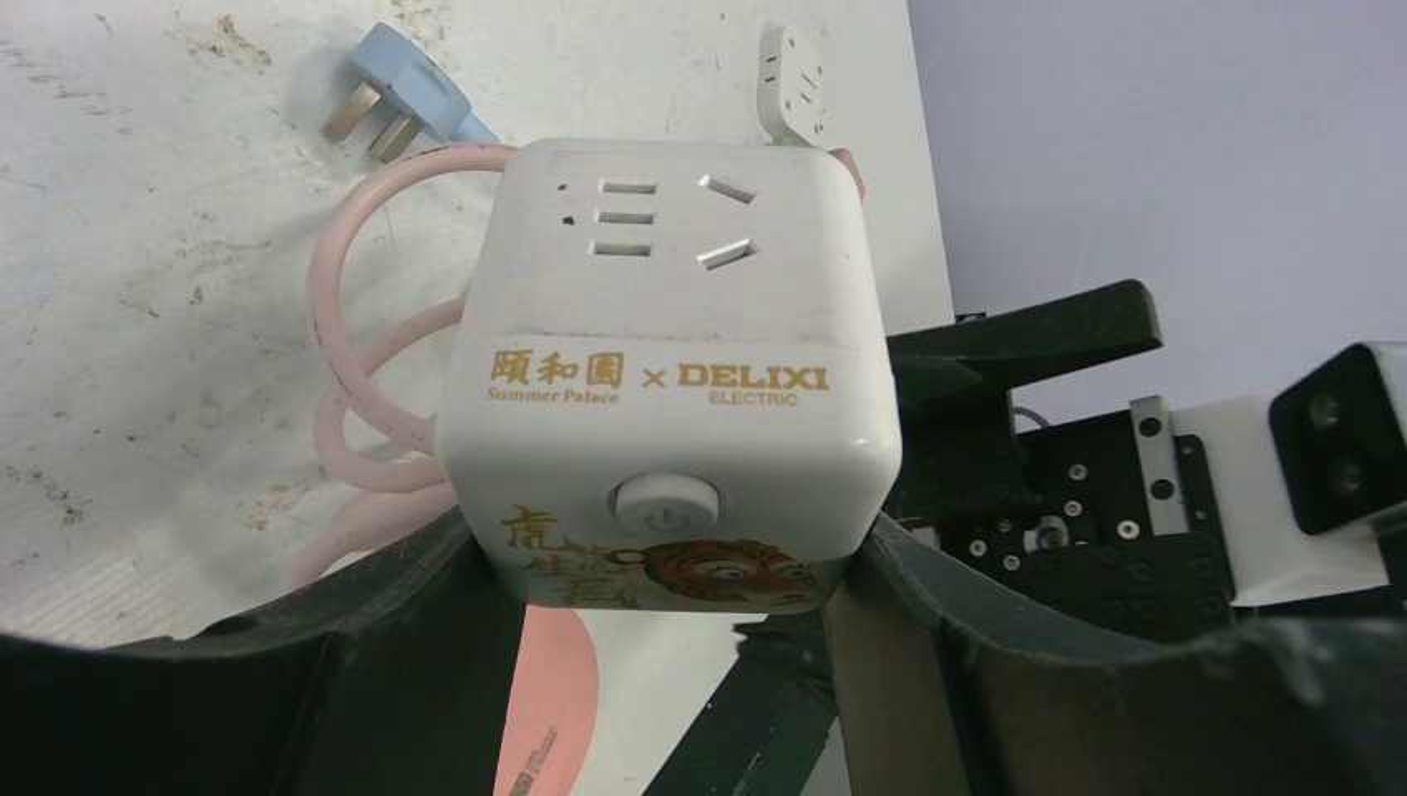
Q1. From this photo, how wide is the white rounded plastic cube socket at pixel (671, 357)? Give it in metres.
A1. 0.053 m, roughly.

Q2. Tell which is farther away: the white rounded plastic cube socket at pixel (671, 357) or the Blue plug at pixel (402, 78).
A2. The Blue plug, it's more distant.

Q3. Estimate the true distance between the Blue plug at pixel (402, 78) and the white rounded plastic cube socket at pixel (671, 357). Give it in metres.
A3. About 0.188 m, straight-line.

